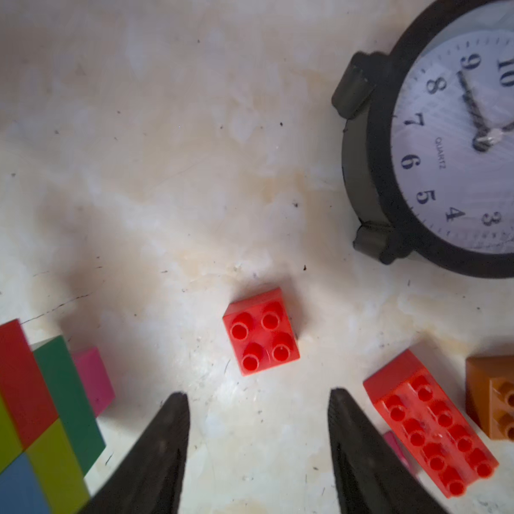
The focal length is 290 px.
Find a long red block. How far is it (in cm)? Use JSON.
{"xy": [428, 423], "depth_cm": 14.4}
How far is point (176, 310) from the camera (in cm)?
16.8
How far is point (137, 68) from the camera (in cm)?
15.3
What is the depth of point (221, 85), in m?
0.151
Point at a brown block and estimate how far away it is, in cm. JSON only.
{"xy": [512, 396], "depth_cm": 14.0}
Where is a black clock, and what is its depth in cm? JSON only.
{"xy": [508, 133], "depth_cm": 11.9}
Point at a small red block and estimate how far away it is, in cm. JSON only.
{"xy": [261, 331], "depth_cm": 14.6}
